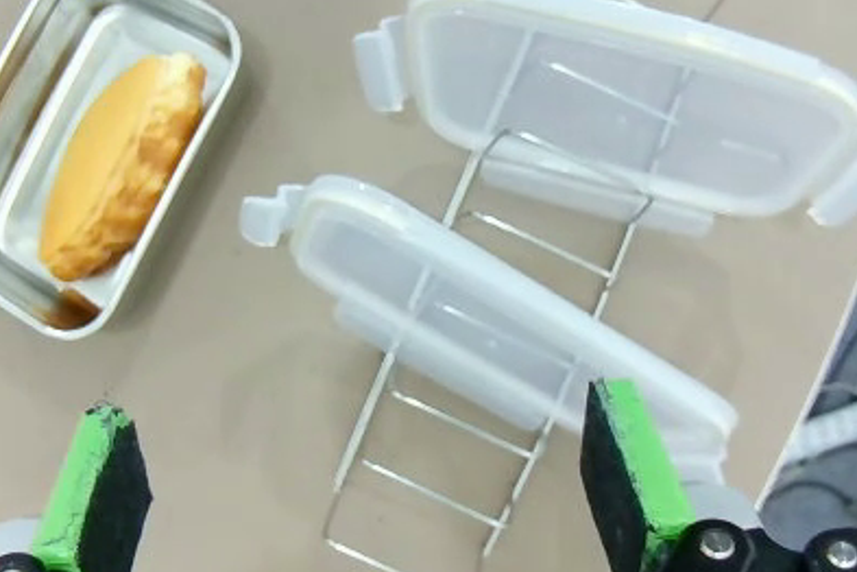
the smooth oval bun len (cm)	14
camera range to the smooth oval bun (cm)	40
